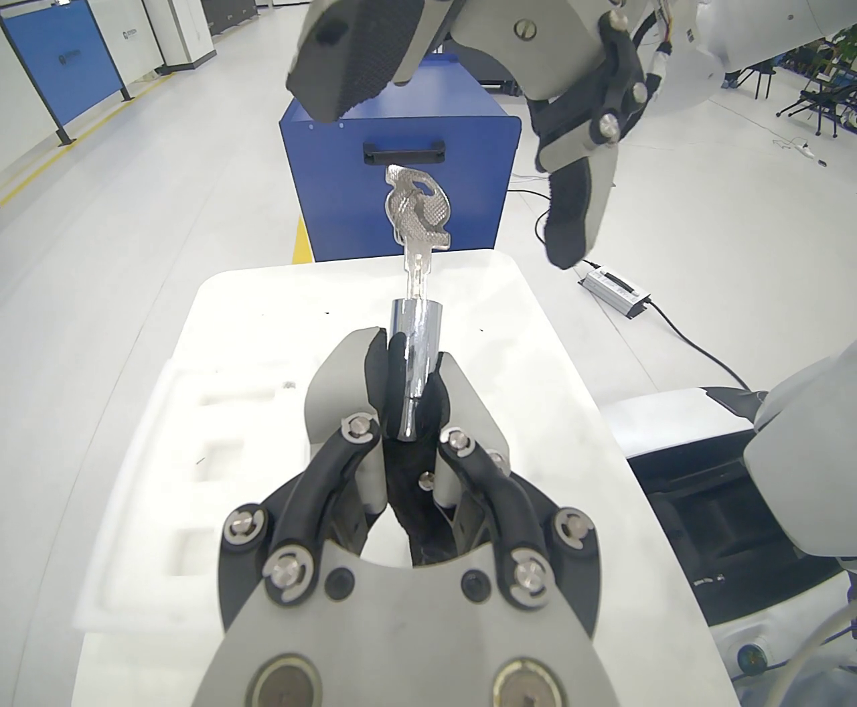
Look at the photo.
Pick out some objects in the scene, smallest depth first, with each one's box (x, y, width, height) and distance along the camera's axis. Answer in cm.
white foam tray: [75, 362, 240, 271]; 36.1 cm
blue metal cabinet: [280, 55, 241, 206]; 52.3 cm
silver power adapter: [579, 266, 72, 53]; 139.0 cm

